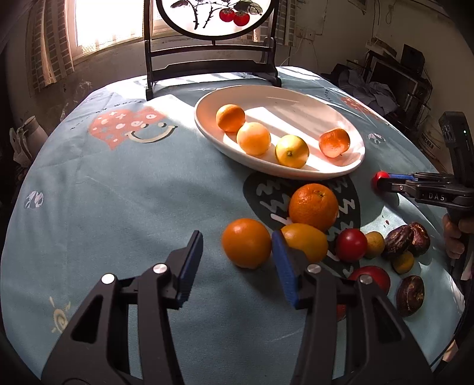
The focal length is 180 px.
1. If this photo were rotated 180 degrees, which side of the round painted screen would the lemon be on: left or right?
left
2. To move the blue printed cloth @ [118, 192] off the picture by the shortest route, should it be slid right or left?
left
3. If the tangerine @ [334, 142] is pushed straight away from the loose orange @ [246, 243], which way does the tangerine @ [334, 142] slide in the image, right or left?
right
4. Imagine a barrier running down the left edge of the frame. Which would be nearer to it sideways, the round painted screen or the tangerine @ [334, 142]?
the round painted screen
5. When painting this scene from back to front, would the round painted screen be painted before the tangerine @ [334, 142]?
yes
